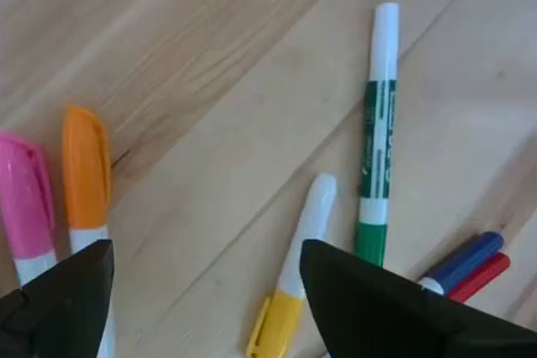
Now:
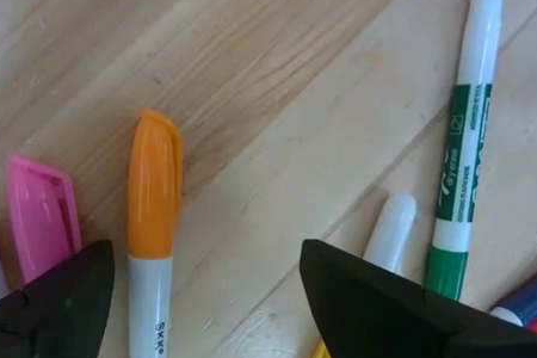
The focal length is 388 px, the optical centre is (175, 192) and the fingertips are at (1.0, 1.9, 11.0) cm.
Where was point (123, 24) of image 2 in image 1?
[75, 34]
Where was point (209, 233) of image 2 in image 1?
[156, 208]
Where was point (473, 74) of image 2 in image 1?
[379, 72]
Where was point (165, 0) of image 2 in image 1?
[110, 15]
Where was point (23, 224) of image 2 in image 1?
[6, 189]
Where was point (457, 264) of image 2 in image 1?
[379, 235]
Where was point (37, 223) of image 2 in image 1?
[18, 188]
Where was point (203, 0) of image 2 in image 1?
[143, 14]
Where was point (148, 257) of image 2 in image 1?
[83, 227]
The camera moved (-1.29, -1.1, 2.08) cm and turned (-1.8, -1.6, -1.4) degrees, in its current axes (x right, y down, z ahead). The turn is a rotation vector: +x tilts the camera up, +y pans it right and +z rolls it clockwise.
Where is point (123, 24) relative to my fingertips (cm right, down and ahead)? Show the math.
In image 1: (75, 34)
Lens distortion: small
Without the rotation = (75, 34) rotated by (1.8, 1.6, 1.4) degrees = (89, 18)
Disparity in x = 89 − 123 = -34 px
Pixels from centre = 89 − 175 = -86 px
Depth = (focal length × move right − pixels from centre × move ahead) / disparity = (388 × (-1.29) − (-86) × 2.08) / (-34) = (-500.52 − (-178.88)) / (-34) = -321.64 / (-34) = 9.5 cm
Right of the camera = (x − centre x) × depth / focal length = (123 − 175) × 9.5 / 388 = -1.3 cm
Down from the camera = (y − centre y) × depth / focal length = (24 − 192) × 9.5 / 388 = -4.1 cm
From the fingertips = (right, down, depth) − fingertips = (-1.3, -4.1, 9.5) − (1.0, 1.9, 11.0) = (-2.3, -6.0, -1.5) cm
Would closing now pinch that exact spot? no
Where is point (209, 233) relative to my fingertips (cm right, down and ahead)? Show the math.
In image 1: (156, 208)
Lens distortion: small
Without the rotation = (156, 208) rotated by (1.8, 1.6, 1.4) degrees = (167, 195)
Disparity in x = 167 − 209 = -42 px
Pixels from centre = 167 − 175 = -8 px
Depth = (focal length × move right − pixels from centre × move ahead) / disparity = (388 × (-1.29) − (-8) × 2.08) / (-42) = (-500.52 − (-16.64)) / (-42) = -483.88 / (-42) = 11.5 cm
Right of the camera = (x − centre x) × depth / focal length = (209 − 175) × 11.5 / 388 = 1.0 cm
Down from the camera = (y − centre y) × depth / focal length = (233 − 192) × 11.5 / 388 = 1.2 cm
From the fingertips = (right, down, depth) − fingertips = (1.0, 1.2, 11.5) − (1.0, 1.9, 11.0) = (0.0, -0.7, 0.5) cm
Would closing now pinch that exact spot? maybe
